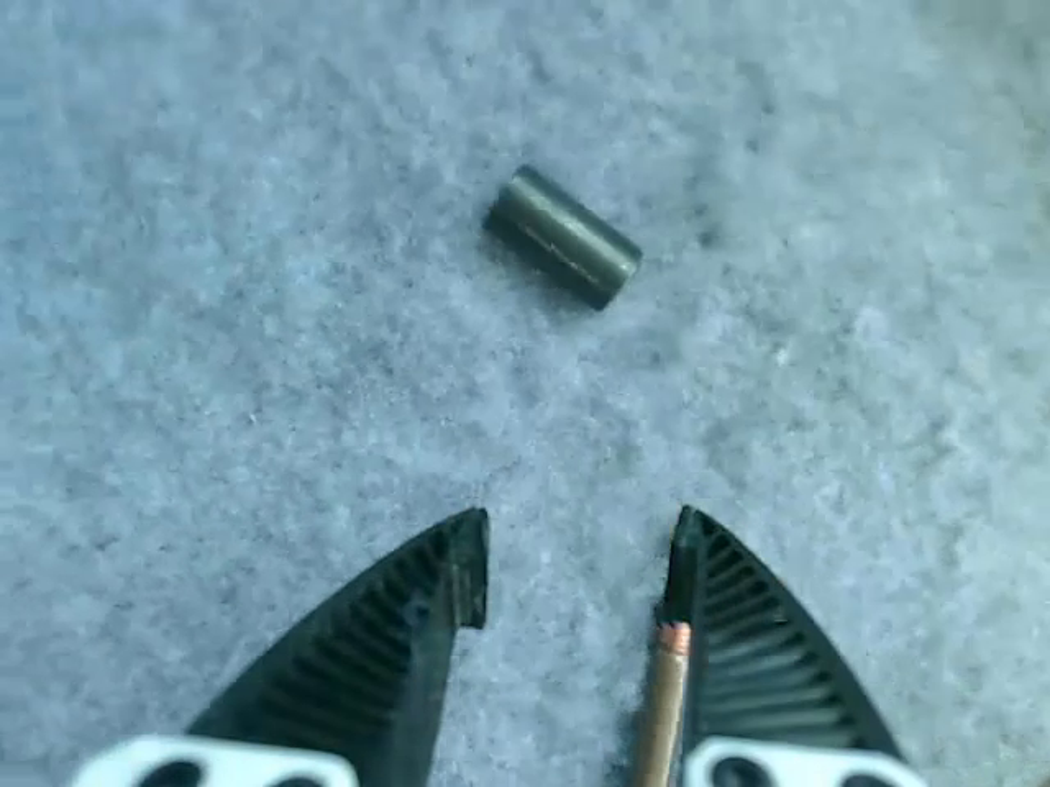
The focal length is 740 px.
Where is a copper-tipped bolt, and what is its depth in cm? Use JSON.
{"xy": [665, 707], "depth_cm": 17.5}
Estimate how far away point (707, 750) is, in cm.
7.6
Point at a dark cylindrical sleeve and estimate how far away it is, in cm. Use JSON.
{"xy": [561, 241], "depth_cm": 16.6}
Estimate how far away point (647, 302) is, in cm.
18.2
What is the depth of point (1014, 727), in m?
0.196
